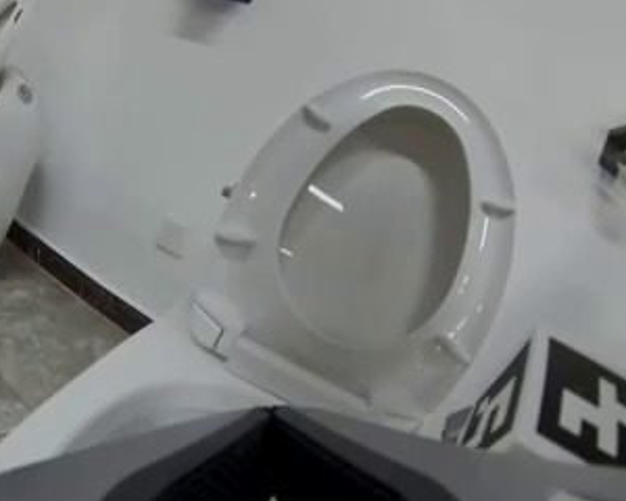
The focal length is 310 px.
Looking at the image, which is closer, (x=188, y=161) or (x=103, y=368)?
(x=103, y=368)

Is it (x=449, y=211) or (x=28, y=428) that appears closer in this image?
(x=28, y=428)

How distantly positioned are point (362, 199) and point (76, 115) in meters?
0.949

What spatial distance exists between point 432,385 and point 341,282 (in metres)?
0.175

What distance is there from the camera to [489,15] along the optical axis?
63.4 cm

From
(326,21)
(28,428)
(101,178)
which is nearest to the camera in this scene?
(28,428)

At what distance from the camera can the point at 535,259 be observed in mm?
708

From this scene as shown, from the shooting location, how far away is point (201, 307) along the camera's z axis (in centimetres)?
36.0

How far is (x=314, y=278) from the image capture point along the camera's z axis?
0.421 meters

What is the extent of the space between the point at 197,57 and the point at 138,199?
42.4cm

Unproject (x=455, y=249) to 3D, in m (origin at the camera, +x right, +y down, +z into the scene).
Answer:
(0.180, -0.002, 0.389)

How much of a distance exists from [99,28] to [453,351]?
123.1 centimetres

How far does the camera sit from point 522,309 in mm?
727

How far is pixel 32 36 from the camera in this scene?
75.2cm

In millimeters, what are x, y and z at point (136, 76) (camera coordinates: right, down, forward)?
(-487, -510, 744)

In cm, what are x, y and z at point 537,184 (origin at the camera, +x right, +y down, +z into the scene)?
(53.7, -15.6, 68.4)

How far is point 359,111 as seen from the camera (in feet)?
1.296

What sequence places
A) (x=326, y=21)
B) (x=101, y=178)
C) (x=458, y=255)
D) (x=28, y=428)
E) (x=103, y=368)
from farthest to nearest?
1. (x=101, y=178)
2. (x=326, y=21)
3. (x=458, y=255)
4. (x=103, y=368)
5. (x=28, y=428)

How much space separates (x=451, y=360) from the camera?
363 mm

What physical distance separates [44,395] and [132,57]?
0.933 m

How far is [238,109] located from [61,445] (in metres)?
0.759

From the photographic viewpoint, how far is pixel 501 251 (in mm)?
381
